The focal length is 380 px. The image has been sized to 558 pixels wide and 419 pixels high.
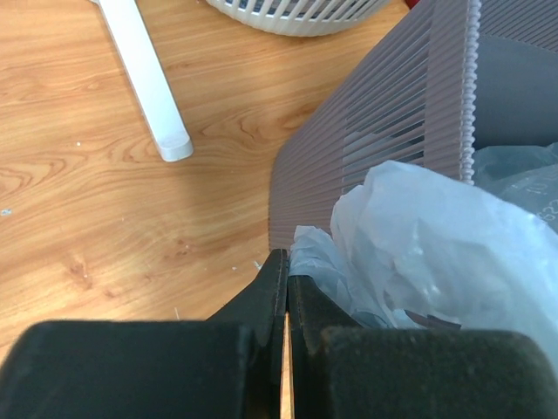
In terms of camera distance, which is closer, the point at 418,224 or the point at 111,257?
the point at 418,224

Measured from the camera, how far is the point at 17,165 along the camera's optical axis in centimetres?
33.0

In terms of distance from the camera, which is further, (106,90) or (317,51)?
(317,51)

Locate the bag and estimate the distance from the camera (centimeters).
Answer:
[453,253], 9.4 centimeters

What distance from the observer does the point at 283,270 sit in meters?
0.12

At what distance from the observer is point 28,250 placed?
1.081 ft

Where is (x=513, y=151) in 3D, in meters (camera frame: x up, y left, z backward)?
(0.038, -0.155, -0.244)

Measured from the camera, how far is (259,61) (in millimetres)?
394

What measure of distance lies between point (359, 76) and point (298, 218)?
0.405 ft

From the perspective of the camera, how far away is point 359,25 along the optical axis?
430 millimetres

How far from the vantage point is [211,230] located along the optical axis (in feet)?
1.23

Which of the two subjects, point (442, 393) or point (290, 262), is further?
point (290, 262)

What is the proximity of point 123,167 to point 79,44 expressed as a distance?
0.387ft

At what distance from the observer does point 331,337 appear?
1.33 inches

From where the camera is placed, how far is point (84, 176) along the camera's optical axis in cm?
34.4

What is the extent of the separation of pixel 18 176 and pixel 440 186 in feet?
1.16

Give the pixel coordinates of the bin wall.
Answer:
(384, 122)

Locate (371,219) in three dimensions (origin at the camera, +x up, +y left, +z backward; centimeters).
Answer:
(-0.3, -2.8, -11.2)

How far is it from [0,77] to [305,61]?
285 mm
